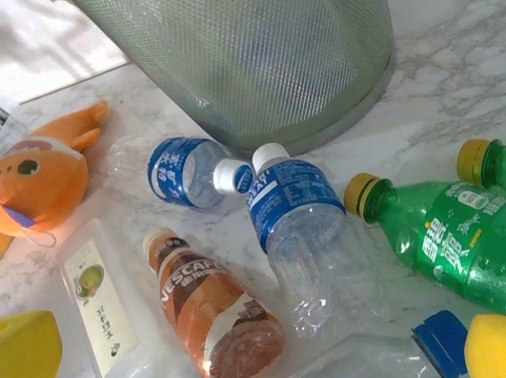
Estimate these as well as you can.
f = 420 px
quick check: gripper to the left of the orange plush toy? -> Nope
To bring the green bottle near <461, 234> to the blue-labelled bottle near <187, 171>, should the robot move it toward the left or the right side of the image? -> Left
From the camera's point of view, does the green bottle near <461, 234> need to move closer or farther to get to the blue-labelled bottle near <187, 171>? -> Farther
Which vertical direction in the image is the green bottle near <461, 234> from the blue-labelled bottle near <187, 171>? Answer up or down. -> Down
Destination is the orange plush toy. Moving the green bottle near <461, 234> there: closer to the camera or farther from the camera? -> Farther
